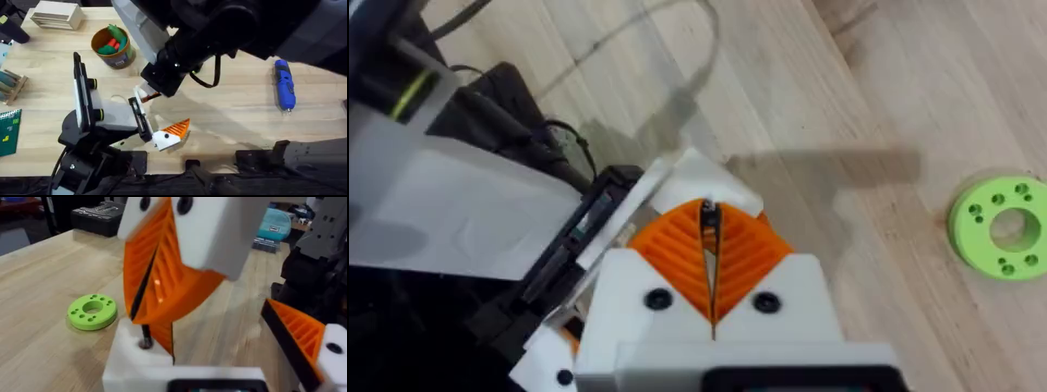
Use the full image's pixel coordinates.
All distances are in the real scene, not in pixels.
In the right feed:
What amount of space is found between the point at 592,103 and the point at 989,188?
372 millimetres

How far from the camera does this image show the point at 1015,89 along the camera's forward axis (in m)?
0.34

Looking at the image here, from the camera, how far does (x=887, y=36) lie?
13.99 inches

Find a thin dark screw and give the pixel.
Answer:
(706, 218)

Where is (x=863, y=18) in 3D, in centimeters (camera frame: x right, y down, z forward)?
(14.4, -15.5, 35.8)

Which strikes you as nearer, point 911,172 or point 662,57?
point 911,172

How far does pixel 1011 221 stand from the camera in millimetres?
349

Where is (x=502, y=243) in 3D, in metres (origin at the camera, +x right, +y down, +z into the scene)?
(-0.093, 0.025, 0.186)

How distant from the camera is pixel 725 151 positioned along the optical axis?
389 mm

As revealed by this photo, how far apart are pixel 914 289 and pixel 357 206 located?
40.0 cm

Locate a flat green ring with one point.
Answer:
(1003,228)

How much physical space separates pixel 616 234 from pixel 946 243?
308 millimetres

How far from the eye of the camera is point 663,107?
397 millimetres

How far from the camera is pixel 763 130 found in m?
0.38

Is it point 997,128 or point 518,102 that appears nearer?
point 997,128

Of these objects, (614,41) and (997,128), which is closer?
(997,128)

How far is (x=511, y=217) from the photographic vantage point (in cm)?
18.2

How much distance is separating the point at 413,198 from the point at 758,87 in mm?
299

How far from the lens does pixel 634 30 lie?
15.60 inches
